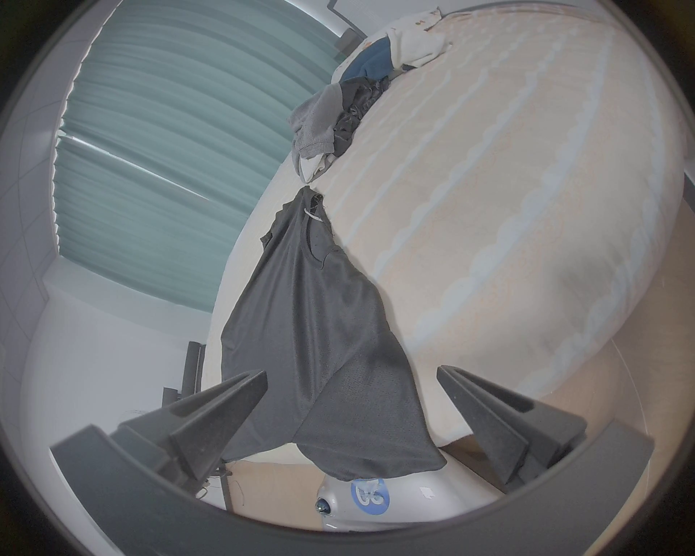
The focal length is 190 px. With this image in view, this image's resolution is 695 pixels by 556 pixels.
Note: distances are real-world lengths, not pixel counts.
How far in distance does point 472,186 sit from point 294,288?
0.836 feet

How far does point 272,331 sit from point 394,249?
252 mm

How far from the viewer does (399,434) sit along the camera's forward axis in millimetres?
104

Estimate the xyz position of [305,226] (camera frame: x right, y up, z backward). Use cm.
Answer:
(-7.3, 9.1, -32.4)

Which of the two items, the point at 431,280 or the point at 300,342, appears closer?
the point at 431,280

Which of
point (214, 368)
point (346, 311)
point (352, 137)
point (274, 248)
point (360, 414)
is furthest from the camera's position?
point (214, 368)

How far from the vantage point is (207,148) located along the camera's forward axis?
3.601ft

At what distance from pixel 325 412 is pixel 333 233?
0.734 ft

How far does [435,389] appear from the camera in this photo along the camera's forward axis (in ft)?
0.348

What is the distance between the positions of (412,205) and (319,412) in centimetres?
22.1

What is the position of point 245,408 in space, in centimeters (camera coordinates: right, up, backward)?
(-4.7, -6.0, -6.9)

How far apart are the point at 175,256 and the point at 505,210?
2.518 meters

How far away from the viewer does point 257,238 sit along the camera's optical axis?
691mm

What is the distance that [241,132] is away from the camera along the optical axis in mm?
1117

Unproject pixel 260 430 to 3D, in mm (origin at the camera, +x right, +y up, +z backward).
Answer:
(-140, -247, -235)

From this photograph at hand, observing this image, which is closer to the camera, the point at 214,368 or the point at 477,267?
the point at 477,267

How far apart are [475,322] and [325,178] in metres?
0.380

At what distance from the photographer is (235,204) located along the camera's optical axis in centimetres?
151.9

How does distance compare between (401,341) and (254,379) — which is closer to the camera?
(254,379)

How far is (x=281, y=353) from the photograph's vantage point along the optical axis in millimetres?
263

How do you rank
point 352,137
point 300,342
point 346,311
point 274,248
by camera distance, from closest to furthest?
point 346,311 → point 300,342 → point 352,137 → point 274,248

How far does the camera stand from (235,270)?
35.43 inches

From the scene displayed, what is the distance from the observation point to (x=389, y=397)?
0.395 feet
